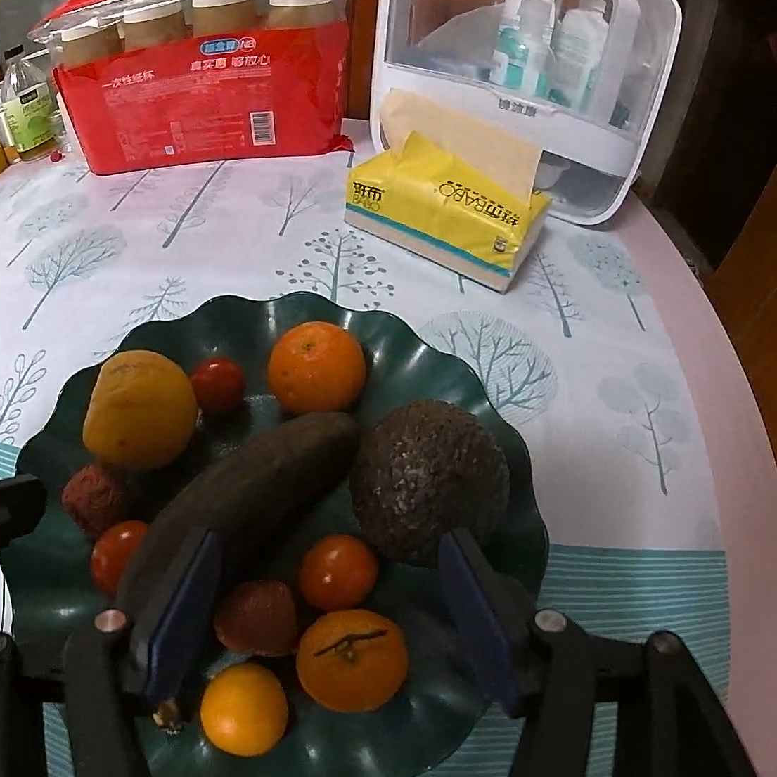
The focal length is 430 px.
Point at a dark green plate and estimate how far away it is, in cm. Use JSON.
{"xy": [328, 776], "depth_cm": 11.4}
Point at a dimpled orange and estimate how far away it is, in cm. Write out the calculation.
Position in the image: (317, 368)
Edges: (267, 371), (367, 363)
Size in the image = sqrt((367 - 267)^2 + (371 - 363)^2) = 100 px
True size: about 4.6 cm
Distance from the camera = focal length * true size / size in the image = 430 * 4.6 / 100 = 19.8 cm
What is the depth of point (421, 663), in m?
0.14
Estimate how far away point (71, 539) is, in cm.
16.6
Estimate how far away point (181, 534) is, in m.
0.13
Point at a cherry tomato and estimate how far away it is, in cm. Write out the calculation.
Position in the image: (338, 572)
Edges: (296, 580), (378, 564)
Size in the image = sqrt((378 - 296)^2 + (580 - 564)^2) = 84 px
True size: about 3.1 cm
Distance from the camera = focal length * true size / size in the image = 430 * 3.1 / 84 = 15.9 cm
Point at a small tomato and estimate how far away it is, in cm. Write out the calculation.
Position in the image: (219, 386)
Edges: (211, 359), (229, 413)
Size in the image = sqrt((229 - 211)^2 + (413 - 359)^2) = 57 px
True size: about 2.7 cm
Distance from the camera = focal length * true size / size in the image = 430 * 2.7 / 57 = 20.4 cm
